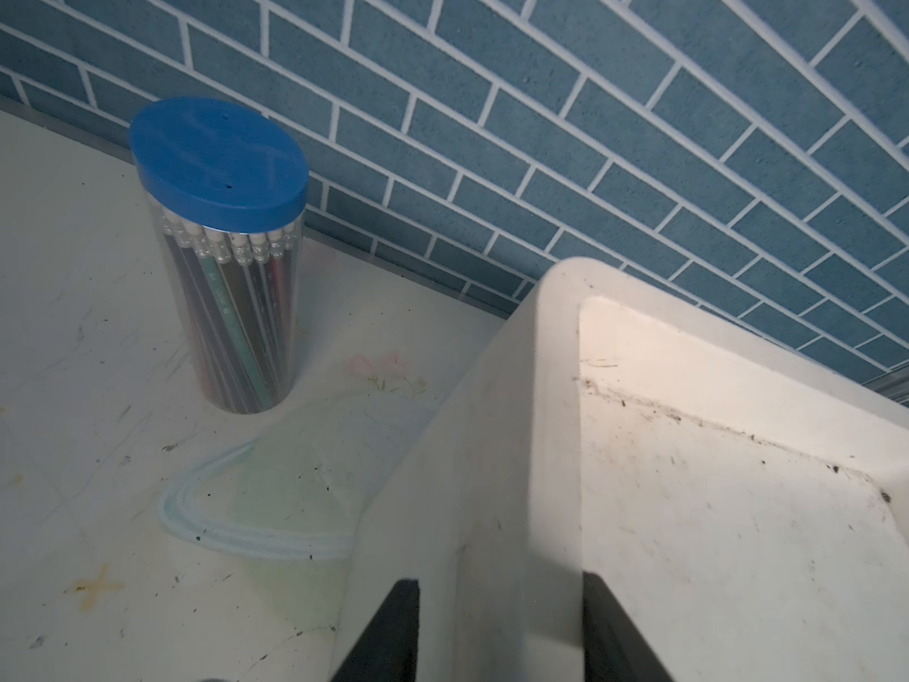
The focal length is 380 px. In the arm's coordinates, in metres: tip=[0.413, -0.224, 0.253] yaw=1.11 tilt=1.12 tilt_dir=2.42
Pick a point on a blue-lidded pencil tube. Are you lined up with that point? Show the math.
Blue-lidded pencil tube: at (222, 169)
Going straight down, the gripper lands at: (496, 582)
Offset right in the picture ≈ -0.113 m
Offset up in the picture ≈ 0.154 m
Picture right, in the arm's axes = (cos(yaw), sin(yaw)) = (cos(1.11), sin(1.11)) = (0.445, 0.896)
Picture up, in the arm's axes = (-sin(yaw), cos(yaw)) = (-0.896, 0.445)
Move = offset right × picture right + offset up × picture up = -0.113 × (0.445, 0.896) + 0.154 × (-0.896, 0.445) = (-0.188, -0.033) m
New position = tip + move = (0.413, -0.224) + (-0.188, -0.033) = (0.225, -0.257) m
Length of the move = √((-0.188)² + (-0.033)²) = 0.191 m
Lined up (within 0.02 m)? 0.191 ≥ 0.02, so no
